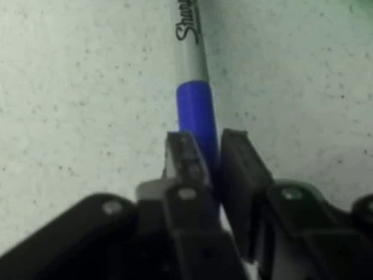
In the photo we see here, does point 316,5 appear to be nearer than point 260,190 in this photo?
No

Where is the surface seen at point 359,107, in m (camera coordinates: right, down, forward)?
(0.068, -0.014, 0.226)

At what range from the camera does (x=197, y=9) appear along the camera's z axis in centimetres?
21.0

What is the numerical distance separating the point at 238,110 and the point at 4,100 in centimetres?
10.3

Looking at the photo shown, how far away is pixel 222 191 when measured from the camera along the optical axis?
0.567ft

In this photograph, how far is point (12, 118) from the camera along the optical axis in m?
0.230

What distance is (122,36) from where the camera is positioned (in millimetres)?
230

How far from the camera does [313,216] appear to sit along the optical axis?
125 mm

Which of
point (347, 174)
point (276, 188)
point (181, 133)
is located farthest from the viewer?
point (347, 174)

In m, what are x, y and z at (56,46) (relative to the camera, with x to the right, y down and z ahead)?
(-0.058, -0.041, 0.230)

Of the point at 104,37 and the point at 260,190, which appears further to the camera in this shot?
the point at 104,37

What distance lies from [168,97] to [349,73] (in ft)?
0.241

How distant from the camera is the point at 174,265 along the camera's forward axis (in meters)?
0.100

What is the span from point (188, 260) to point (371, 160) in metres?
0.146

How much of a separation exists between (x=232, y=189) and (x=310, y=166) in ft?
0.247

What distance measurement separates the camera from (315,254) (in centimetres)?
10.4

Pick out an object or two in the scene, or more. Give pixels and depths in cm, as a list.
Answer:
- marker (183,0): 20.9 cm

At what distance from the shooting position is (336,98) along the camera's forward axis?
22.6cm
